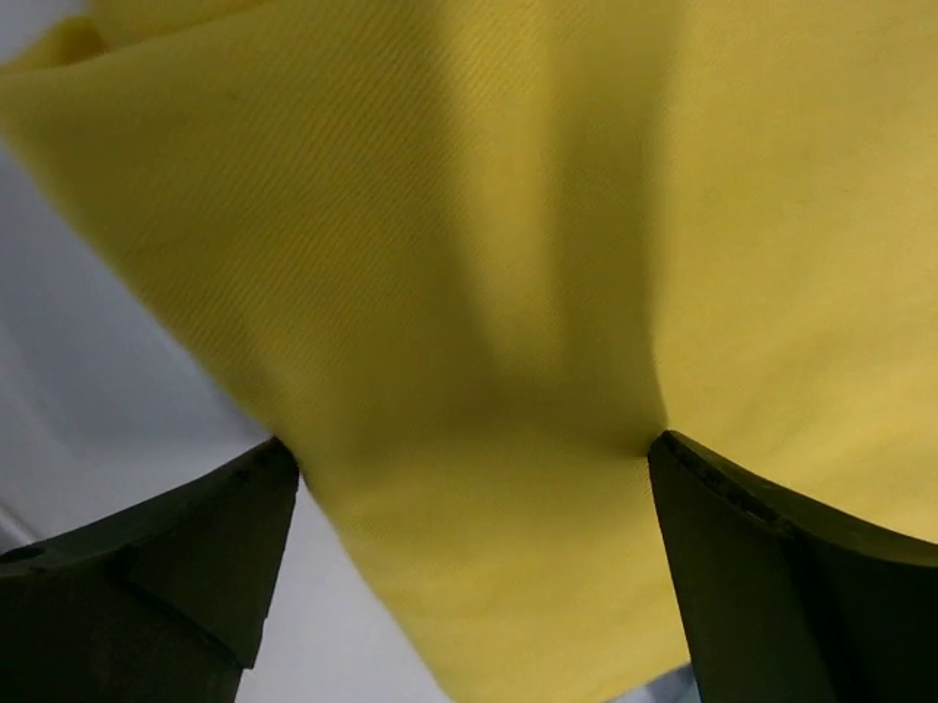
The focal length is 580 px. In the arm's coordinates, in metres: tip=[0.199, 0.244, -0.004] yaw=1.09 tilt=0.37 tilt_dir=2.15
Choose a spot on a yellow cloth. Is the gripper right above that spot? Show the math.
Yellow cloth: at (484, 220)
Going straight down, the gripper lands at: (468, 445)
Gap right in the picture: about 0.003 m
Gap up in the picture: about 0.061 m
Picture right, in the arm's axes = (cos(yaw), sin(yaw)) = (cos(1.09), sin(1.09)) = (0.462, 0.887)
Picture up, in the arm's axes = (-sin(yaw), cos(yaw)) = (-0.887, 0.462)
Move = gap right * picture right + gap up * picture up = 0.003 * (0.462, 0.887) + 0.061 * (-0.887, 0.462) = (-0.053, 0.031) m
Goal = tip + move = (0.199, 0.244) + (-0.053, 0.031) = (0.146, 0.275) m
Distance to move = sqrt((-0.053)^2 + 0.031^2) = 0.061 m
Lined up (within 0.02 m)? 0.061 >= 0.02, so no
